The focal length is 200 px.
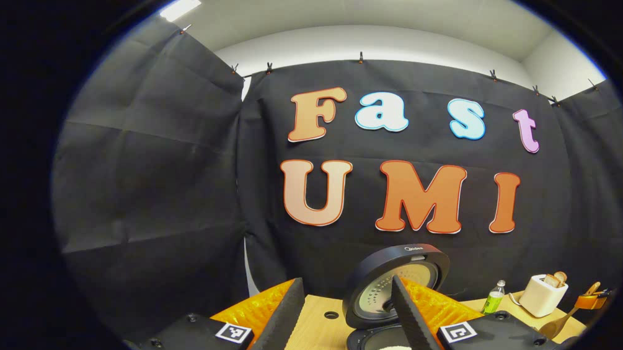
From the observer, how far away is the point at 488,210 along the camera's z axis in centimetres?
53.0

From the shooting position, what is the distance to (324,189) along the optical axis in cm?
81.7

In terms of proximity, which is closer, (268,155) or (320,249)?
(320,249)

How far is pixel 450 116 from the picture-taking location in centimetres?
64.9

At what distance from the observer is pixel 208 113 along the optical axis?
0.812 metres

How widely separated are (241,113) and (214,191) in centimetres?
53.3

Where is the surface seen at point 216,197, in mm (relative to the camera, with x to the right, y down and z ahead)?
(-437, 101, 824)

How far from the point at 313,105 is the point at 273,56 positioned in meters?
0.631

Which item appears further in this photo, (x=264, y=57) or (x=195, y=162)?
(x=264, y=57)

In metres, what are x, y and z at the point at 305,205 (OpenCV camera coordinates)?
(-0.029, 0.151, 0.848)

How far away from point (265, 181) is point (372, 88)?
0.724 meters

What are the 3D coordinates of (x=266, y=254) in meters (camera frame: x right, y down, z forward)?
(-0.253, 0.469, 0.958)

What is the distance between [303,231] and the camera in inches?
33.40

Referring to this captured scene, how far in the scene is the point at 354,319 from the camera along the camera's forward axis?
0.271 metres

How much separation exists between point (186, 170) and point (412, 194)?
0.884 m

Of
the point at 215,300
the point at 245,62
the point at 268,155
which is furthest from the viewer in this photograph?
the point at 245,62

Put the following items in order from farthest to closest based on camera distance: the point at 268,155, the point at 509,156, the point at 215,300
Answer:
1. the point at 268,155
2. the point at 215,300
3. the point at 509,156

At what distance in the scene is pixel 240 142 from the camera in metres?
1.016

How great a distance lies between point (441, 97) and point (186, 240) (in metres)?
1.233

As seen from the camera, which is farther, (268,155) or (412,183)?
(268,155)

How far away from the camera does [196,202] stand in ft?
2.330

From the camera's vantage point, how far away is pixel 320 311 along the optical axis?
611 millimetres

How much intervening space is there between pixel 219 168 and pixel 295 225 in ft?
1.542
